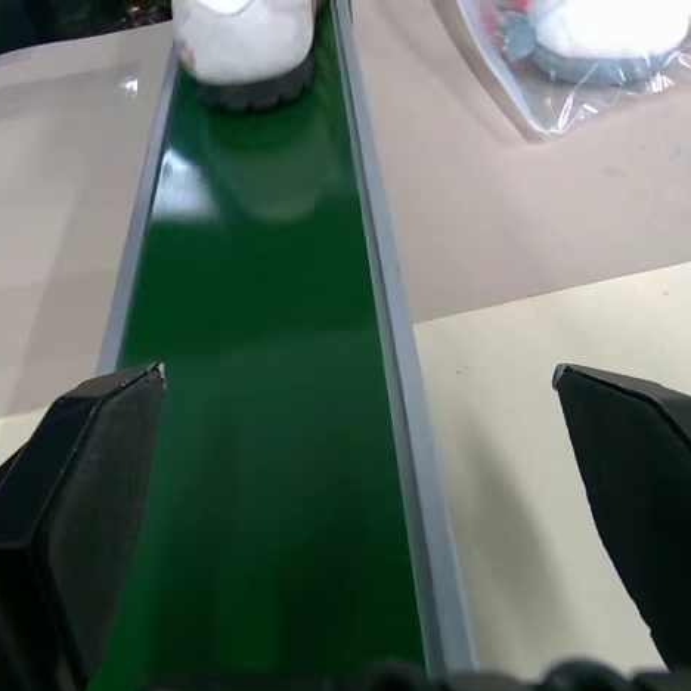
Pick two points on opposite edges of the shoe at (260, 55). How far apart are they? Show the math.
True size ≈ 5.9 cm
Opposite edges: (179, 55), (312, 55)
Size in pixels = 312 - 179 = 133 px
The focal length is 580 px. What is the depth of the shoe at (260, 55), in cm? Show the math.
Distance from the camera = focal length * true size / size in pixels = 580 * 5.9 / 133 = 25.7 cm
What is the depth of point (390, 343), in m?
0.154
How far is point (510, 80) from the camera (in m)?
0.333
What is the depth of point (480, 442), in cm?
20.2
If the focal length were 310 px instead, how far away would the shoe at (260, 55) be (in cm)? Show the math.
Distance from the camera = focal length * true size / size in pixels = 310 * 5.9 / 133 = 13.8 cm
